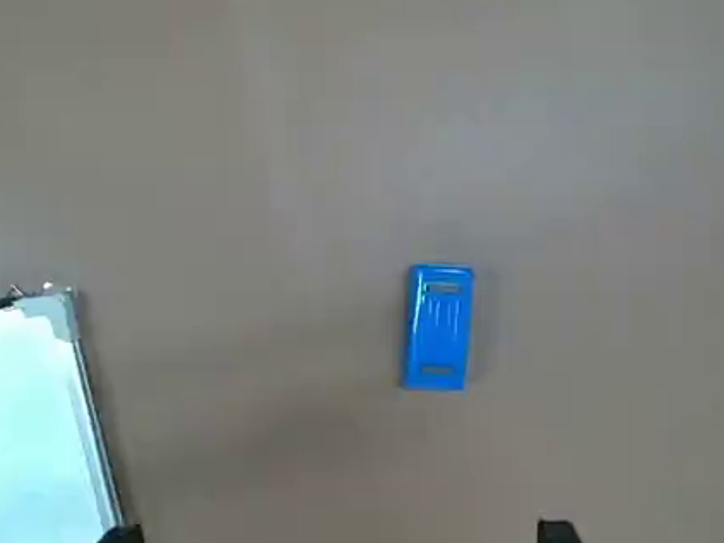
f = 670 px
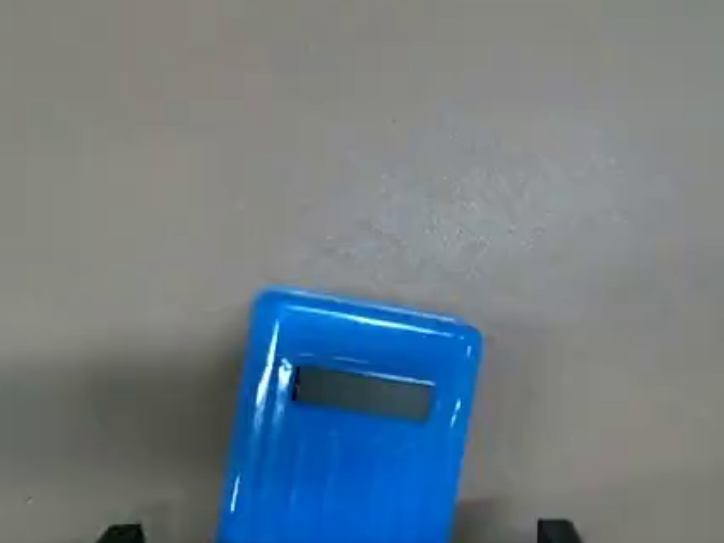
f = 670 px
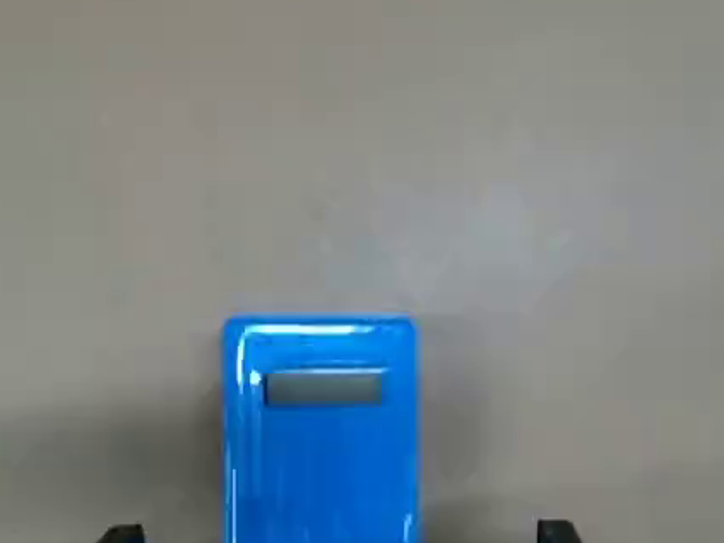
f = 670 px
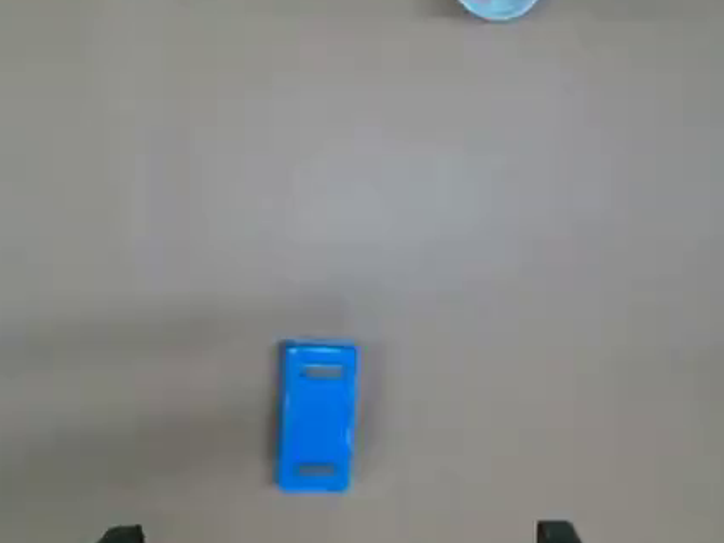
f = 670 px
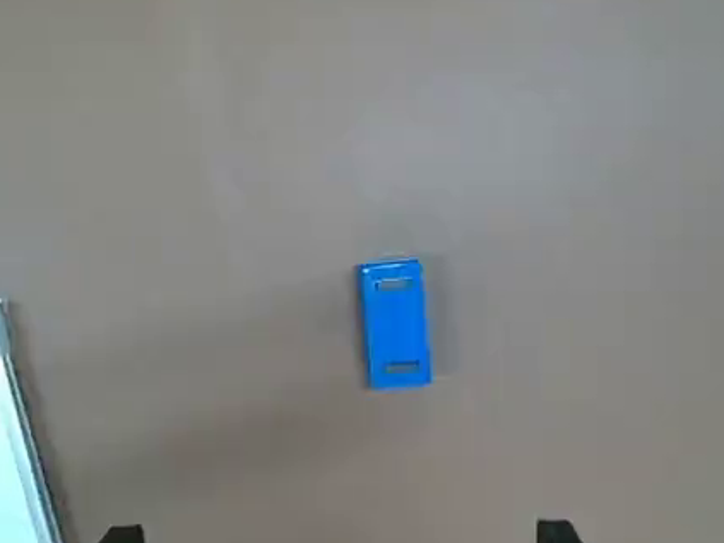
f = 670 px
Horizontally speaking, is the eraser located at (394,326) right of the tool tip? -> yes
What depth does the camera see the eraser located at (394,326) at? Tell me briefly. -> It's 0.555 m away.
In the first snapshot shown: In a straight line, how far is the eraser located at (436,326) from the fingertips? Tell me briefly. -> 0.417 m.
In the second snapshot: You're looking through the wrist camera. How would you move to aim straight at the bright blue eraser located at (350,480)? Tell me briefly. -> I'd say 0.002 m to the right and 0.017 m up.
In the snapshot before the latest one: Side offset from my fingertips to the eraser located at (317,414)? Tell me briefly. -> Something like 0.040 m to the left.
